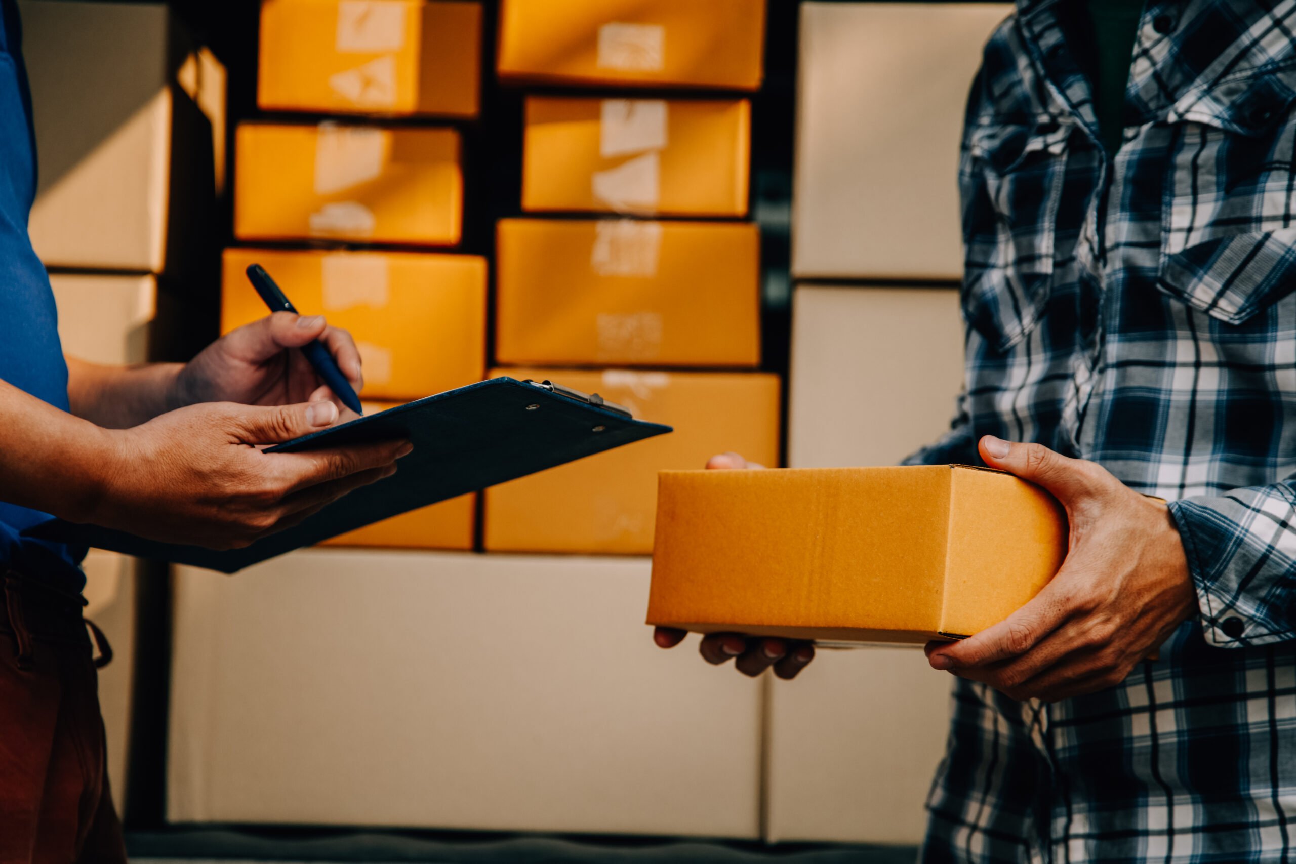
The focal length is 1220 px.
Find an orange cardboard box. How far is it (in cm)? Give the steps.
Position in the image: (850, 550)
Opposite edges: (656, 554), (1064, 547)
Size in the image = √((1064 - 656)² + (554 - 547)²) = 408 px
Real size ≈ 19.2 cm
Distance from the camera = focal length · real size / size in the image = 1220 · 19.2 / 408 = 57.4 cm
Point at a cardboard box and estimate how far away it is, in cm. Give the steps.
Position in the image: (452, 700)
Opposite edges: (172, 674), (758, 731)
Size in the image = √((758 - 172)² + (731 - 674)²) = 589 px
Real size ≈ 54.0 cm
Distance from the camera = focal length · real size / size in the image = 1220 · 54.0 / 589 = 111.9 cm
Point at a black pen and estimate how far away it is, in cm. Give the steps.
Position in the image: (313, 346)
Opposite edges: (250, 265), (360, 413)
Size in the image = √((360 - 250)² + (413 - 265)²) = 184 px
Real size ≈ 11.0 cm
Distance from the camera = focal length · real size / size in the image = 1220 · 11.0 / 184 = 72.9 cm
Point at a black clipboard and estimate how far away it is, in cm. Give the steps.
Position in the image: (431, 471)
Opposite edges: (31, 534), (669, 430)
Size in the image = √((669 - 31)² + (534 - 430)²) = 646 px
Real size ≈ 33.7 cm
Distance from the camera = focal length · real size / size in the image = 1220 · 33.7 / 646 = 63.6 cm
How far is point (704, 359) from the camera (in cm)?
113.4
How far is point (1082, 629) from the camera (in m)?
0.565
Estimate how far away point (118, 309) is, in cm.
113.0
